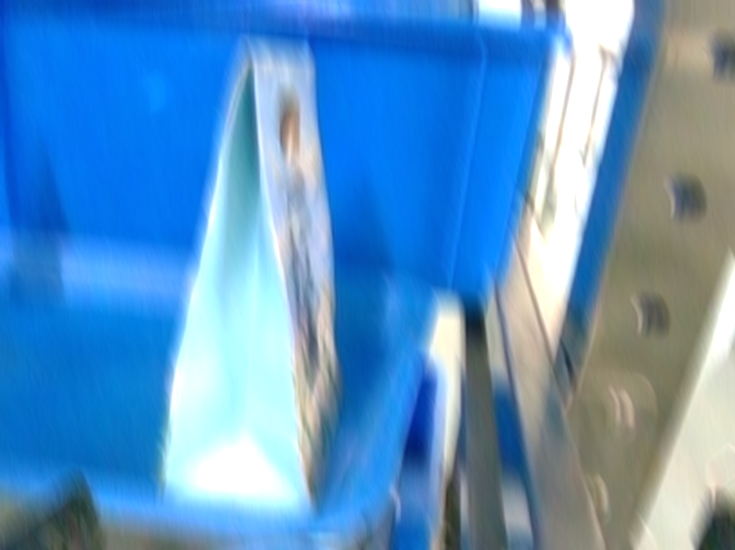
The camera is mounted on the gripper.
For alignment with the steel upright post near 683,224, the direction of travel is right.
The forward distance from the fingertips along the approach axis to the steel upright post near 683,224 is 18 cm.
